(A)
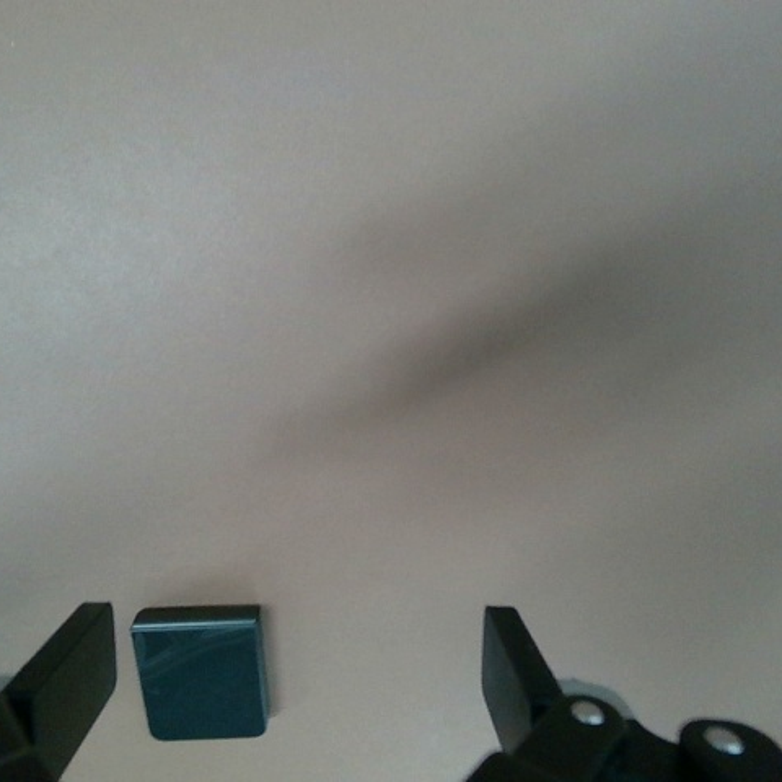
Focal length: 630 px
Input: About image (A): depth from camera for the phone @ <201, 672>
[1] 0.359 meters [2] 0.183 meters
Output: [1]
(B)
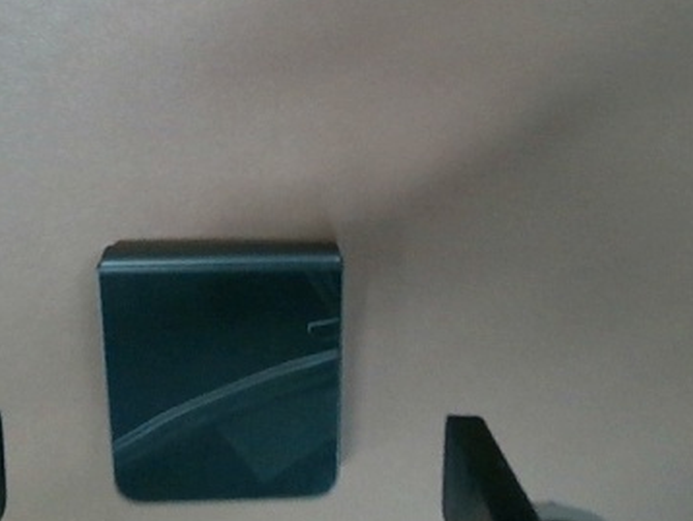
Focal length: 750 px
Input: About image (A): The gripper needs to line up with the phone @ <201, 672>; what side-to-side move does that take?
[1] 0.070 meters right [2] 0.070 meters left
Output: [2]
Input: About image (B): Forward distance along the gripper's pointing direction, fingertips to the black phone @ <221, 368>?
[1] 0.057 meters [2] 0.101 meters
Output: [1]
